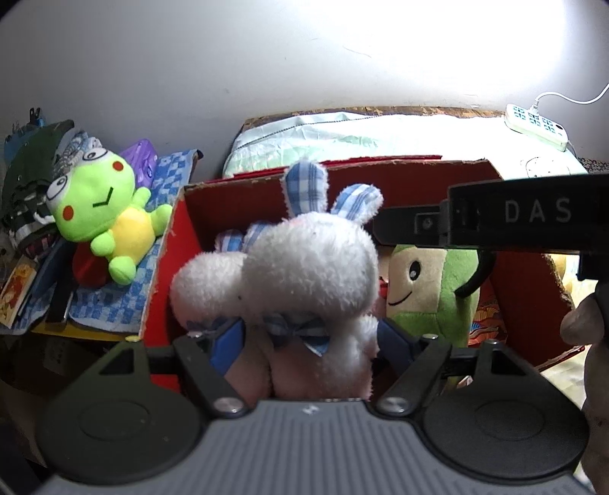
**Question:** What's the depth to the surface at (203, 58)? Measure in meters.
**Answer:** About 0.446 meters from the camera.

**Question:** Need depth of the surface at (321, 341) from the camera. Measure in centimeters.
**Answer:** About 14.0 centimeters.

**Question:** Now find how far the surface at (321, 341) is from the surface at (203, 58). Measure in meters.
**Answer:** About 0.585 meters.

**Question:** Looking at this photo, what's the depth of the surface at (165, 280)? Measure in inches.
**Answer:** Close to 7.3 inches.

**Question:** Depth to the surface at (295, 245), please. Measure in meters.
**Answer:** Estimated at 0.139 meters.

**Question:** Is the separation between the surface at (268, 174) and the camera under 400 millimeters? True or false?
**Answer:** True.

